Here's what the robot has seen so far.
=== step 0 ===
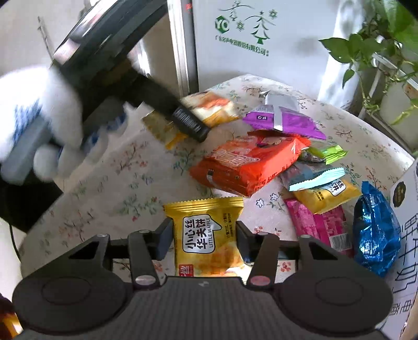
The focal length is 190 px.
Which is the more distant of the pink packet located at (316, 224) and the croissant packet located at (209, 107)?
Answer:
The croissant packet
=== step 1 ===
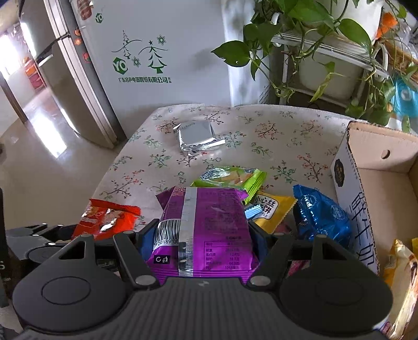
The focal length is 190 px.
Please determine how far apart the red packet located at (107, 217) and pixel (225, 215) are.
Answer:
Around 160 millimetres
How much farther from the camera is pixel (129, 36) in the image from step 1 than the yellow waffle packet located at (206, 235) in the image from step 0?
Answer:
225 millimetres
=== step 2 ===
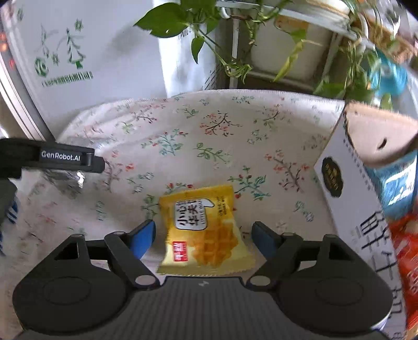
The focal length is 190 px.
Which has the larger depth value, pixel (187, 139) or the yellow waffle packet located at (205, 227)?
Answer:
Pixel (187, 139)
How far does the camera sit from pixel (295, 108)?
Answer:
Around 281 millimetres
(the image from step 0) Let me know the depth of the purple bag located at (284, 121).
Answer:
Around 194 millimetres
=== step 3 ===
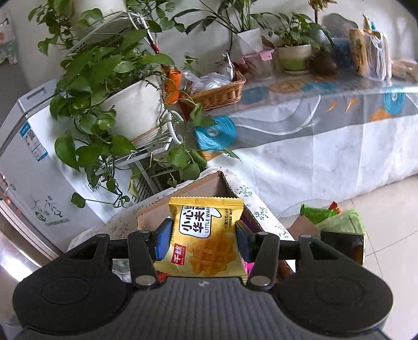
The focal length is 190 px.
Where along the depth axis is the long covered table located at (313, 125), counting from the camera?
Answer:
Around 437 millimetres
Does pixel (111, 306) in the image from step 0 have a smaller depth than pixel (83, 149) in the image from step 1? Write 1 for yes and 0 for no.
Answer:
1
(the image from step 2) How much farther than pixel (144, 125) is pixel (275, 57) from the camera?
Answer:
Around 164 millimetres
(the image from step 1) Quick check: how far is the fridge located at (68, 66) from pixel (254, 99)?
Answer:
Around 636 millimetres
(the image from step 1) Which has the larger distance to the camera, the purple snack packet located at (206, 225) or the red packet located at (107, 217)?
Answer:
The red packet
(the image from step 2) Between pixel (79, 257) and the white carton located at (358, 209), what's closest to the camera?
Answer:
Pixel (79, 257)
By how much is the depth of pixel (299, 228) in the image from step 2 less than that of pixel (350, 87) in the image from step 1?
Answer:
257 millimetres
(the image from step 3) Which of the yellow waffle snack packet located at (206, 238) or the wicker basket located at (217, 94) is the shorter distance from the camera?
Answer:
The yellow waffle snack packet
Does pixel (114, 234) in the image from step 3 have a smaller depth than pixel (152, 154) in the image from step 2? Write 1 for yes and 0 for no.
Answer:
0
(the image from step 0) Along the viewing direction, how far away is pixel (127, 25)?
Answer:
Around 82 millimetres
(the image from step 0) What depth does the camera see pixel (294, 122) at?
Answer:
Around 194 millimetres
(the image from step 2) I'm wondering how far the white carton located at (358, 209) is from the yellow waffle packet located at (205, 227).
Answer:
Around 126 millimetres
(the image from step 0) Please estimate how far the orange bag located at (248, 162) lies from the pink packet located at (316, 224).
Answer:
Around 93 millimetres
